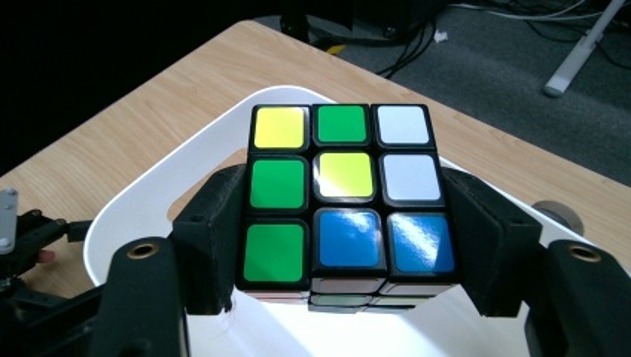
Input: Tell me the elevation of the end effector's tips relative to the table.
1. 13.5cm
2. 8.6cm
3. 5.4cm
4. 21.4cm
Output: 4
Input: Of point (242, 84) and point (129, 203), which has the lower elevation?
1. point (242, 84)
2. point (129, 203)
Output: 1
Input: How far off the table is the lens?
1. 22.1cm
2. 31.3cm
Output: 2
